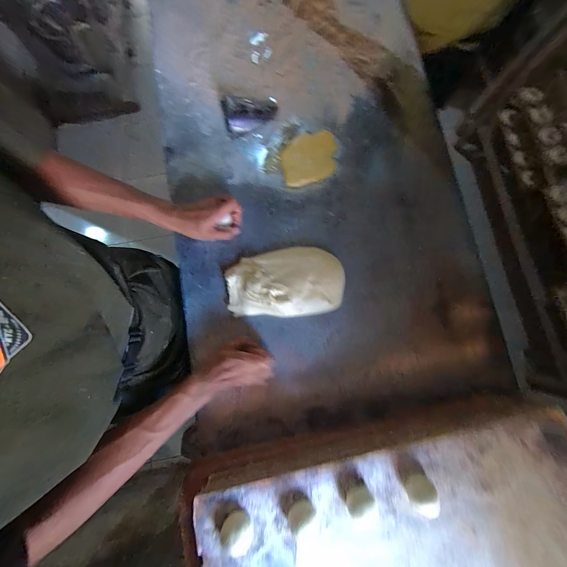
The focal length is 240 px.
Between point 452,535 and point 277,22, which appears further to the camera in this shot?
point 277,22

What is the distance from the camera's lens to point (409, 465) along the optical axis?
0.367 meters

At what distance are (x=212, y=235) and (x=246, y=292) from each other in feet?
0.426

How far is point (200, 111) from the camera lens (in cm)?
56.3

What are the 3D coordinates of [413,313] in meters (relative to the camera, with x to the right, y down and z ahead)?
(0.279, 0.064, 0.522)

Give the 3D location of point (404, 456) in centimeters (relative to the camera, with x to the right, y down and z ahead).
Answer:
(18.6, 26.5, 37.2)

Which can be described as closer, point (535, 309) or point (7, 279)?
point (7, 279)

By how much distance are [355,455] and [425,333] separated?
28.8cm

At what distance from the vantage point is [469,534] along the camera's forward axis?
1.180 feet

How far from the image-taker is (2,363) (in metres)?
0.191

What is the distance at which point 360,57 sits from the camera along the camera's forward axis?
1.978ft

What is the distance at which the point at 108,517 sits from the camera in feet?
2.802

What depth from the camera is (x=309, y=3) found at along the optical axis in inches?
24.55

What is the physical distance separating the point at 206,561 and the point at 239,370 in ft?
0.836

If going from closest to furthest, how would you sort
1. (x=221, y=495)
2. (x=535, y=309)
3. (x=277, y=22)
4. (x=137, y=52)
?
(x=221, y=495), (x=277, y=22), (x=535, y=309), (x=137, y=52)

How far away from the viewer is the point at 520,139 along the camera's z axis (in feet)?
4.037

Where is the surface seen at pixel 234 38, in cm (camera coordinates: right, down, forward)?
(-12.1, -60.9, 60.4)

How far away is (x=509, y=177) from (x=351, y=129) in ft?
4.355

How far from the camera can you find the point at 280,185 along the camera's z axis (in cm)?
52.9

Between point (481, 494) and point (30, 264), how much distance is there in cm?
65.7

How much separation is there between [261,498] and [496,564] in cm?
35.5

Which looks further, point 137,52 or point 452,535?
point 137,52

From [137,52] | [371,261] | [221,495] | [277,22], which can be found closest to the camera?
[221,495]
